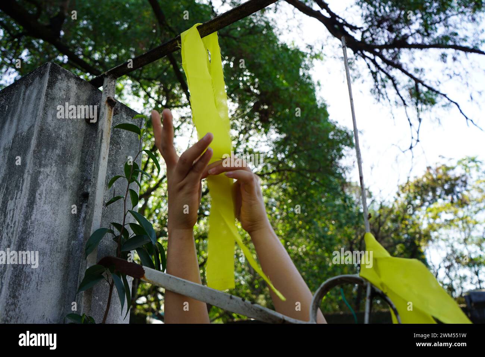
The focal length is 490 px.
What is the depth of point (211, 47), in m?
0.91
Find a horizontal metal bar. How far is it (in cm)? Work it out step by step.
Position in the image: (197, 291)
Edges: (101, 259), (307, 322)
Apparent span = sqrt((307 - 101)^2 + (322 - 259)^2) = 215 px
Real span ≈ 31.0 cm
Distance = focal length * real span / apparent span = 490 * 31.0 / 215 = 70.7 cm
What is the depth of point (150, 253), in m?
0.99
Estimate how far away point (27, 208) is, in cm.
84.5
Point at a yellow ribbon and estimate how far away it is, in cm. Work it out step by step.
Position in the image: (221, 144)
Edges: (198, 24), (231, 288)
Apparent span = sqrt((231 - 198)^2 + (288 - 24)^2) = 266 px
Real span ≈ 42.7 cm
Distance = focal length * real span / apparent span = 490 * 42.7 / 266 = 78.7 cm
